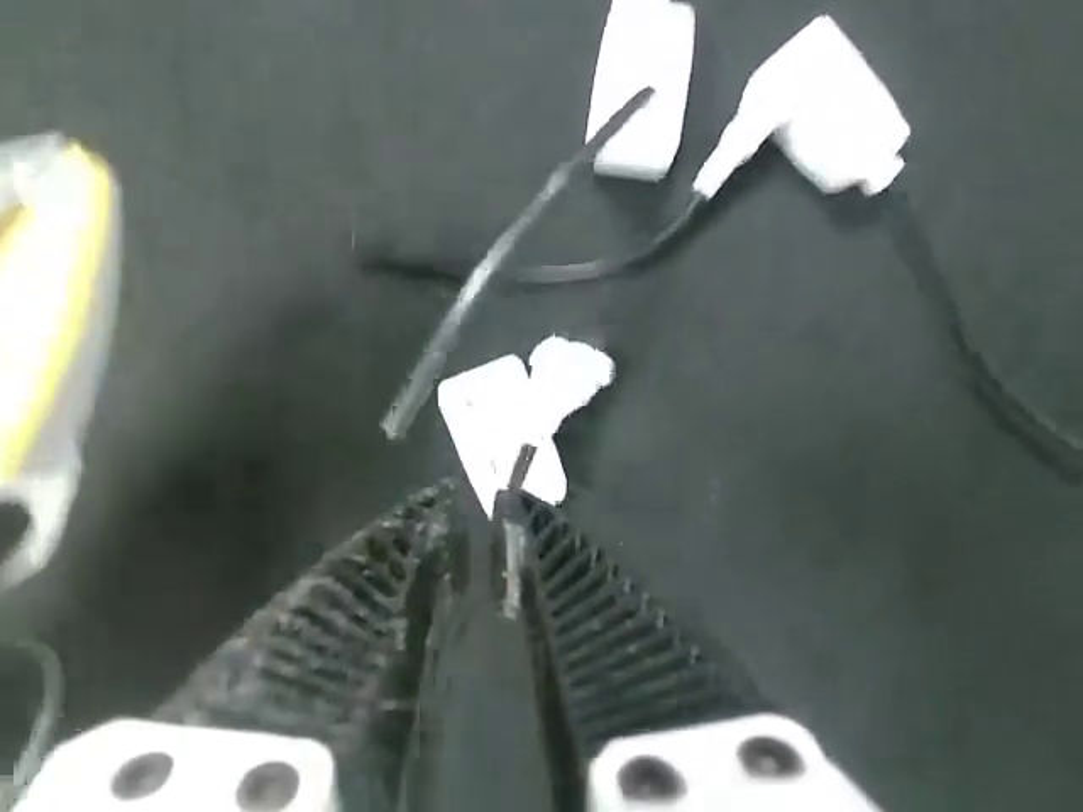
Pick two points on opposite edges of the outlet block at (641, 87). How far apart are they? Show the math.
Physical span ≈ 3.1 cm
Edges: (593, 80), (688, 95)
Span in pixels = √((688 - 593)² + (95 - 80)²) = 96 px
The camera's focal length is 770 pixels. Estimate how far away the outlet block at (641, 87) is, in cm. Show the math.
Depth = focal length × physical span / span in pixels = 770 × 3.1 / 96 = 24.9 cm
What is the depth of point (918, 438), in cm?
27.0
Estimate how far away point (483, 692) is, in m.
0.274
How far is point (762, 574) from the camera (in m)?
0.275
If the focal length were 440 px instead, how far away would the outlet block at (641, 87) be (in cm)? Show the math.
Depth = focal length × physical span / span in pixels = 440 × 3.1 / 96 = 14.2 cm
